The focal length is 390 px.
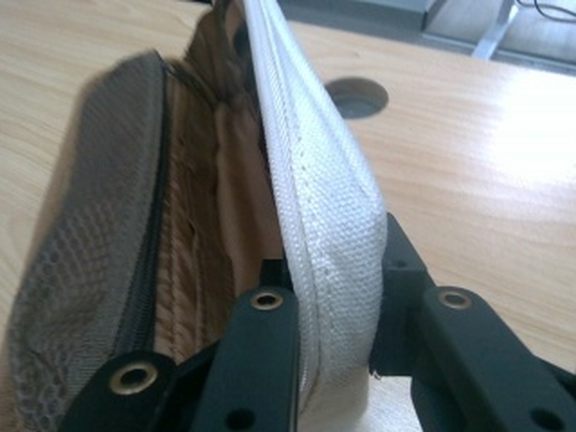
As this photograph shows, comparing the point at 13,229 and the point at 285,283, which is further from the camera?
the point at 13,229

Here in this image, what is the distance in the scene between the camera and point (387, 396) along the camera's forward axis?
0.484 ft

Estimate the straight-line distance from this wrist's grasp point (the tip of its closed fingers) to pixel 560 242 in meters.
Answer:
0.140

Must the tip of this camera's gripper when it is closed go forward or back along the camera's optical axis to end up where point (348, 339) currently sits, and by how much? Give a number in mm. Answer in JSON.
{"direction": "back", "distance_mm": 35}

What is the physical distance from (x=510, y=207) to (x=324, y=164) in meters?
0.156

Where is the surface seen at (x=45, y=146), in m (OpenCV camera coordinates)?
(-0.161, -0.046, 0.265)

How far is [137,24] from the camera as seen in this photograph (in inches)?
14.64

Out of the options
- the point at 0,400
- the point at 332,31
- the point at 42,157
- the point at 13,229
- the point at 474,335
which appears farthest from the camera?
the point at 332,31

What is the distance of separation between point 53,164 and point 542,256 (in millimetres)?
284

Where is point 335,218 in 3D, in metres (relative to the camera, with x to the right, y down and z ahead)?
(0.010, 0.001, 0.082)

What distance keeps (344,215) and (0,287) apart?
0.195m

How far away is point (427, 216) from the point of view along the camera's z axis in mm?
200

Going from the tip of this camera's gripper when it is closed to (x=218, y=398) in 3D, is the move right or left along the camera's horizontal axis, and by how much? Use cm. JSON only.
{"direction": "left", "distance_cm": 2.2}

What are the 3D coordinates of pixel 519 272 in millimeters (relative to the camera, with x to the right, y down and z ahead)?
(107, 26, 176)

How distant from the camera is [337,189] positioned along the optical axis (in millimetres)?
85

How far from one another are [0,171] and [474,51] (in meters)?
1.479

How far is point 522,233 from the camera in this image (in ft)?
0.622

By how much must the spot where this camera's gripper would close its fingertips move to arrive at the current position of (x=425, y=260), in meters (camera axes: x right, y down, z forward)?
(0.053, 0.015, 0.073)

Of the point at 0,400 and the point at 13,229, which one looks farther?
the point at 13,229

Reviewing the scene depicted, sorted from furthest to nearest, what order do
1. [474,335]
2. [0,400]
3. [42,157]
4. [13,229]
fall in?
[42,157], [13,229], [0,400], [474,335]

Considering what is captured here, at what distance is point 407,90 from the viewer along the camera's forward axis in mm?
271

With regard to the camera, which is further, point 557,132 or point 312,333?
point 557,132

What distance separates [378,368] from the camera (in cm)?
8.2

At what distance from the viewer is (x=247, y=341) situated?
0.200ft

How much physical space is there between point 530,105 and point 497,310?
15.8cm

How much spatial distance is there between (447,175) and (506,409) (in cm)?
18.9

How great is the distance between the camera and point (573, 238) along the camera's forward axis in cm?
18.5
